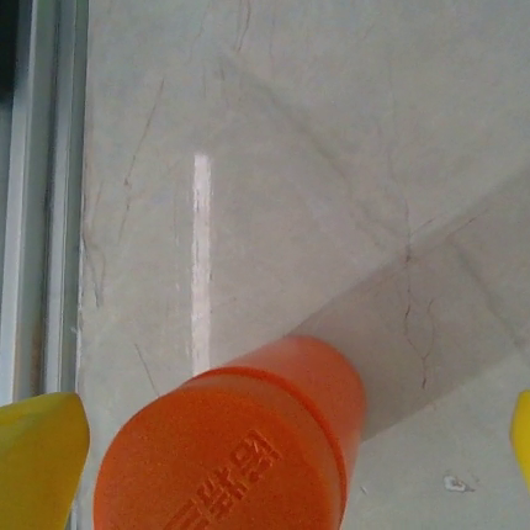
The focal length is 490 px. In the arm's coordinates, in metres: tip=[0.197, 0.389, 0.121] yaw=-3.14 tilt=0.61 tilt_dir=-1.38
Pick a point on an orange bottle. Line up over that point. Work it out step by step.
Orange bottle: pixel (224, 457)
Where the gripper would land: (309, 406)
Offset right in the picture ≈ -0.015 m
Offset up in the picture ≈ -0.008 m
Picture right, in the arm's axes = (cos(yaw), sin(yaw)) = (cos(-3.14), sin(-3.14)) = (-1.000, -0.002)
Picture up, in the arm's axes = (-sin(yaw), cos(yaw)) = (0.002, -1.000)
Move = offset right × picture right + offset up × picture up = -0.015 × (-1.000, -0.002) + (-0.008) × (0.002, -1.000) = (0.015, 0.008) m
New position = tip + move = (0.197, 0.389) + (0.015, 0.008) = (0.212, 0.397) m
Distance to move = √(0.015² + 0.008²) = 0.017 m
Lined up before moving (within 0.02 m)? 0.017 < 0.02, so yes
